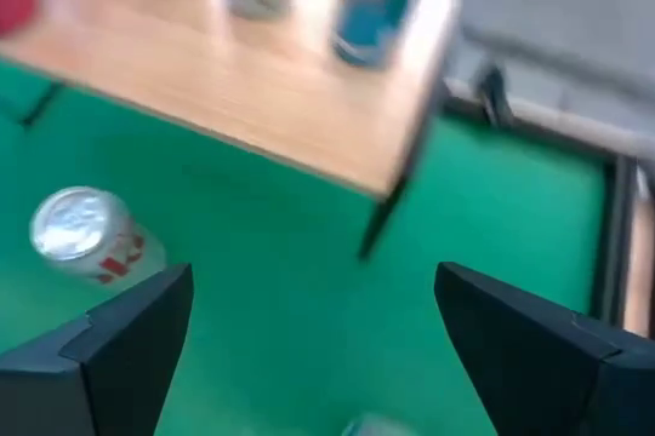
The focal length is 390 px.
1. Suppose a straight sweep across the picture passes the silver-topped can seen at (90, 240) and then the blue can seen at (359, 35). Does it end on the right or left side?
right
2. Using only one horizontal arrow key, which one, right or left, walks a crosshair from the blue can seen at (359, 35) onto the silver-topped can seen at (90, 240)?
left
